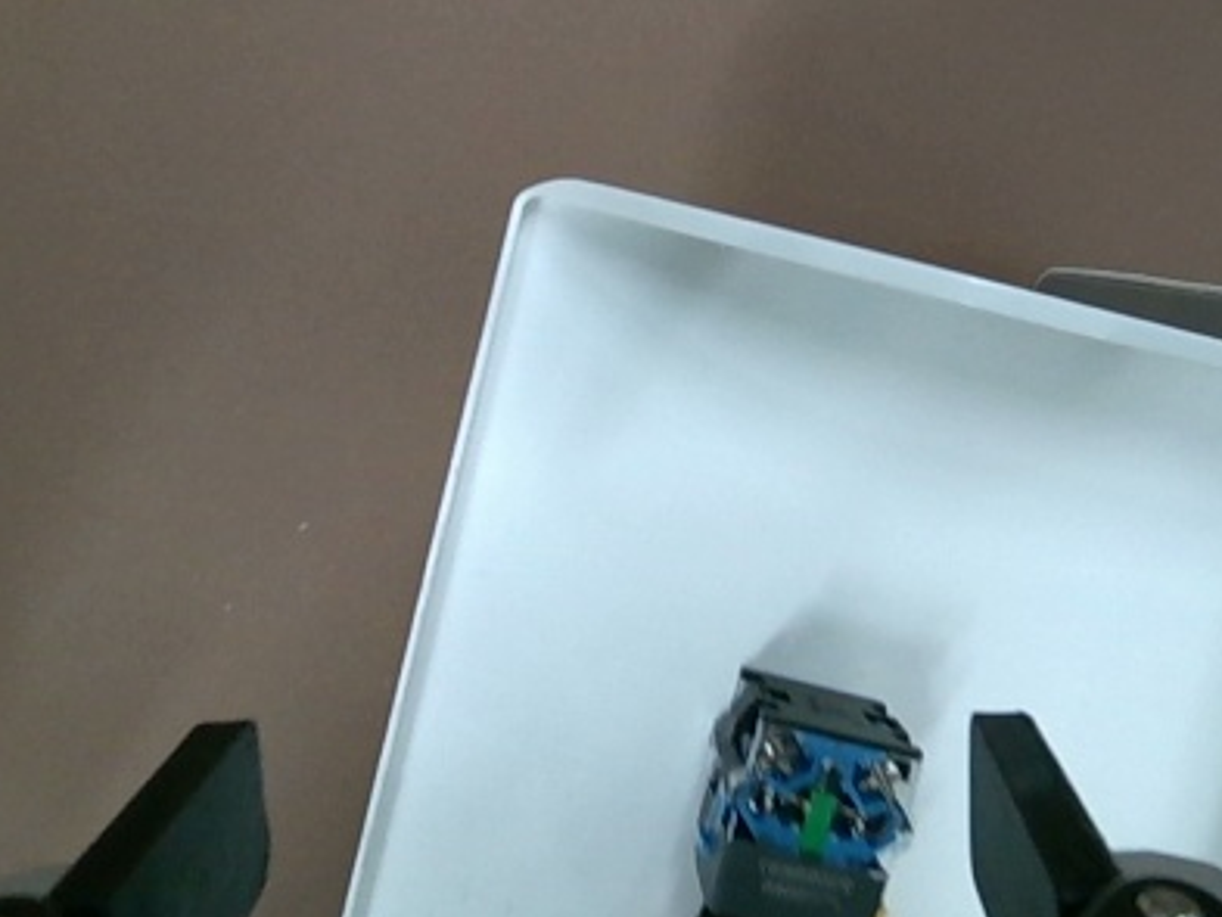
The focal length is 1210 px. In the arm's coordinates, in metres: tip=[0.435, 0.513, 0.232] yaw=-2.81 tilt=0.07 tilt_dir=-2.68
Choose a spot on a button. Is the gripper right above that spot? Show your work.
Button: pixel (806, 822)
Spot straight below the gripper: (608, 553)
Error right in the picture ≈ 0.035 m
Error up in the picture ≈ -0.045 m
Picture right, in the arm's axes = (cos(yaw), sin(yaw)) = (cos(-2.81), sin(-2.81)) = (-0.946, -0.326)
Picture up, in the arm's axes = (-sin(yaw), cos(yaw)) = (0.326, -0.946)
Move = error right · picture right + error up · picture up = 0.035 · (-0.946, -0.326) + (-0.045) · (0.326, -0.946) = (-0.048, 0.031) m
New position = tip + move = (0.435, 0.513) + (-0.048, 0.031) = (0.387, 0.544) m
Distance to move = √((-0.048)² + 0.031²) = 0.057 m
Lined up (within 0.02 m)? 0.057 ≥ 0.02, so no
